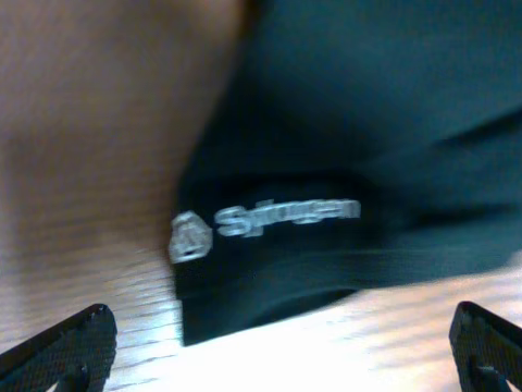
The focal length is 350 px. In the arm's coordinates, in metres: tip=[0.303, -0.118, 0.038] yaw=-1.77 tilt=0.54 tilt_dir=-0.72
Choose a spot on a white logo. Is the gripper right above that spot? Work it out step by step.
White logo: at (190, 241)
Where the gripper would land: (248, 291)
Gap right in the picture: about -0.020 m
Gap up in the picture: about 0.018 m
Picture right, in the arm's axes = (cos(yaw), sin(yaw)) = (cos(-1.77), sin(-1.77)) = (-0.198, -0.980)
Picture up, in the arm's axes = (-sin(yaw), cos(yaw)) = (0.980, -0.198)
Move = gap right * picture right + gap up * picture up = -0.020 * (-0.198, -0.980) + 0.018 * (0.980, -0.198) = (0.022, 0.016) m
New position = tip + move = (0.303, -0.118) + (0.022, 0.016) = (0.325, -0.102) m
Length of the move = sqrt(0.022^2 + 0.016^2) = 0.027 m
Lined up (within 0.02 m)? 0.027 >= 0.02, so no
